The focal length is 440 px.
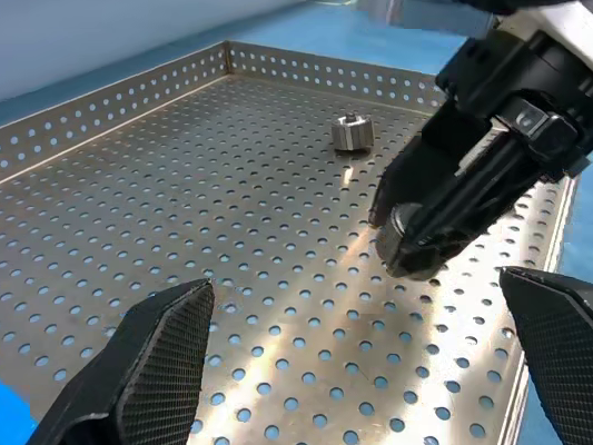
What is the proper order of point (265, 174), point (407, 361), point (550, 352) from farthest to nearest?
point (265, 174) → point (407, 361) → point (550, 352)

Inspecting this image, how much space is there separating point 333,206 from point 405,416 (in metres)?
0.154

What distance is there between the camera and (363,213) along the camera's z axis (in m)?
0.295

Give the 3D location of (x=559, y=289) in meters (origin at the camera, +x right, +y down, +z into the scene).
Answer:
(0.050, 0.013, 0.082)

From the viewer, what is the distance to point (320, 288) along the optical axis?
24.3 cm

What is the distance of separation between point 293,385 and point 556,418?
0.434 feet

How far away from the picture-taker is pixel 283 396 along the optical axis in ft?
0.633

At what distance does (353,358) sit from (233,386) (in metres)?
0.057

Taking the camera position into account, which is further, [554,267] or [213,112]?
[213,112]

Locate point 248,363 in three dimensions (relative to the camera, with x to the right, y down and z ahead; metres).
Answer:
(-0.022, 0.066, 0.207)

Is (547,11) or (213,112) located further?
(213,112)

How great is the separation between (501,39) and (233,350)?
0.572 ft

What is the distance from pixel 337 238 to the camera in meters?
0.276

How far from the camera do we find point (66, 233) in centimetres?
29.7

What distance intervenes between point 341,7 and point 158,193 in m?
0.593

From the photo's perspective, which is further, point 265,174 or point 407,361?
point 265,174

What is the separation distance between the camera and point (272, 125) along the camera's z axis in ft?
1.348

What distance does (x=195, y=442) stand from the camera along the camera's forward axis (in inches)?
7.04

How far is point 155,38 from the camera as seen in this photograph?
607 mm

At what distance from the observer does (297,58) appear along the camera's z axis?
466 mm

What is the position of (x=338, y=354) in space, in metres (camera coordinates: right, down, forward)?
(0.020, 0.063, 0.208)

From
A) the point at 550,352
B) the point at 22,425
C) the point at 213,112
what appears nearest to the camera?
the point at 550,352

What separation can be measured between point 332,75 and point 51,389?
368 millimetres
